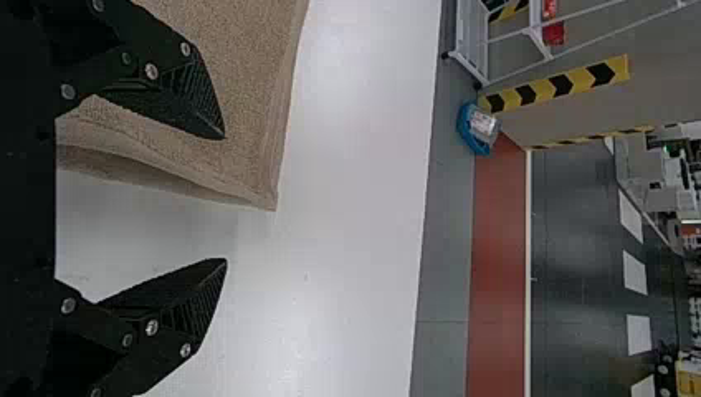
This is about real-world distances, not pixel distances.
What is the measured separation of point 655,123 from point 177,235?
2834mm

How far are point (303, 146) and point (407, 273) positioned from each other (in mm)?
183

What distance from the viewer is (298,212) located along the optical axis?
301mm

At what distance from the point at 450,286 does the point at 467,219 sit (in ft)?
1.422

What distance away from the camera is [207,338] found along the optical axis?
0.238 m

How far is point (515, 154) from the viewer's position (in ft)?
9.072

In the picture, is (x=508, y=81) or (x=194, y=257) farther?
(x=508, y=81)

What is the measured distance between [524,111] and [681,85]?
0.747 metres

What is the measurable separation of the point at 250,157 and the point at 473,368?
218.2 cm

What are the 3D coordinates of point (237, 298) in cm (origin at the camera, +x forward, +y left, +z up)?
(25.5, 8.5, -7.3)

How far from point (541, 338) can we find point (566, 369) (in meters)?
0.695

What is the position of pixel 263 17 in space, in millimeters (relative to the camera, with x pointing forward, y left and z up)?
(273, 71, 137)

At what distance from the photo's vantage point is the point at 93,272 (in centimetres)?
19.9

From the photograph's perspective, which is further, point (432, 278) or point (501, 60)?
point (501, 60)

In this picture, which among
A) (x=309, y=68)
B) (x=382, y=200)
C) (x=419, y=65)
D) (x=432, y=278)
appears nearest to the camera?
(x=309, y=68)

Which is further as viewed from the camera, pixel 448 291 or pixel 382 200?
pixel 448 291

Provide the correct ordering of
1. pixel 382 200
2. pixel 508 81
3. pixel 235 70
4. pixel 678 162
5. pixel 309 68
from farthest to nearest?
1. pixel 678 162
2. pixel 508 81
3. pixel 382 200
4. pixel 309 68
5. pixel 235 70

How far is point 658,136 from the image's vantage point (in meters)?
6.496

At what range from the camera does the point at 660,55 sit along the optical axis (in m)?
1.697

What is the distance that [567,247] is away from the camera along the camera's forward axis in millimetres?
3526

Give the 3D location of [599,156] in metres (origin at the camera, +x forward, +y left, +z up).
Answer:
(4.894, -3.345, 0.559)

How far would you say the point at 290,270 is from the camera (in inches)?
11.38

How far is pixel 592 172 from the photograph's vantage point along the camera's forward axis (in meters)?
4.543
